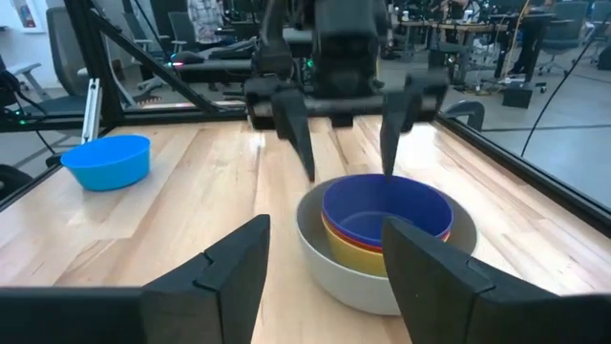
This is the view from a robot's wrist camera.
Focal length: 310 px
Q: In the wrist camera image, what side-to-side and up-down translation aligns the tool tip with the yellow bowl near (x=337, y=241), in mm?
A: right by 18 mm, then down by 87 mm
Q: Tell me whether the jaws would still fall short of the dark blue bowl near (x=387, y=209) once pushed 400 mm along their axis. Answer yes or no.
A: no
Q: Where does the dark blue bowl near (x=387, y=209) sit, left or right, with respect to the gripper?
A: right
